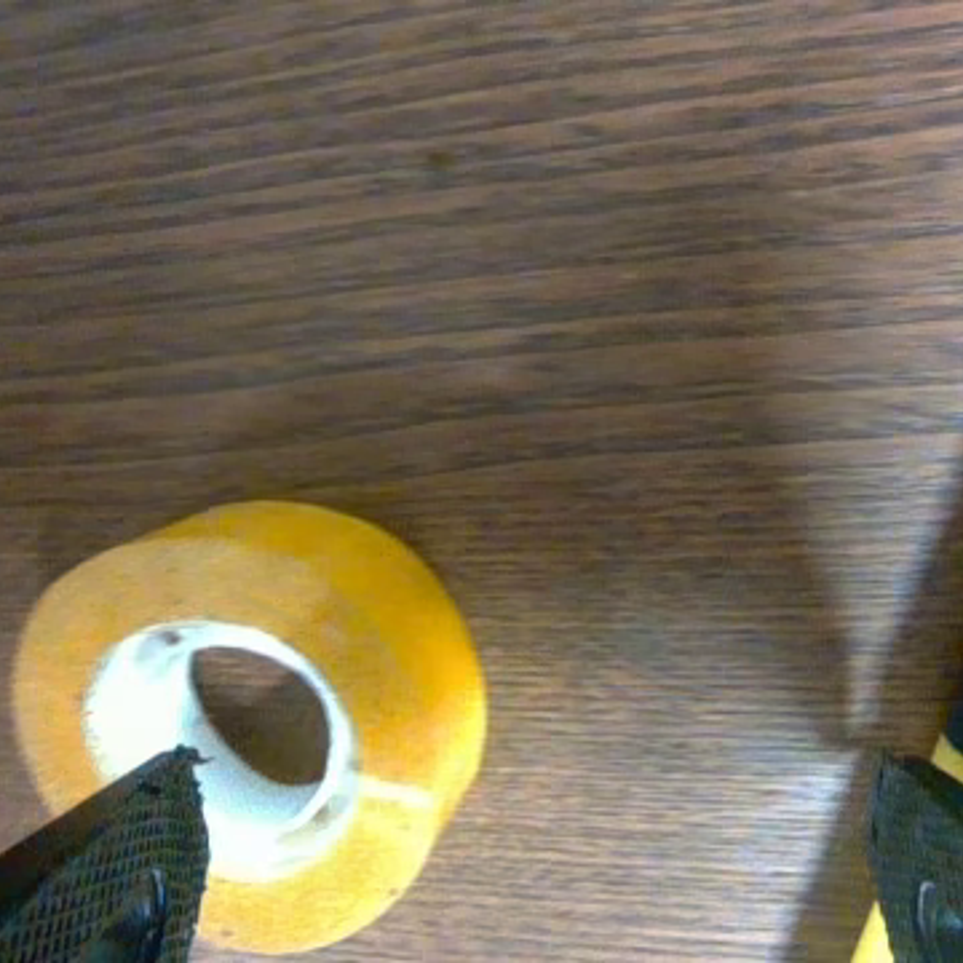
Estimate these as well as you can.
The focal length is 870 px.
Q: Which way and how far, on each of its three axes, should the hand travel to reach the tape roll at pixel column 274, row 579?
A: 30 mm to the left, 20 mm up, 13 mm forward
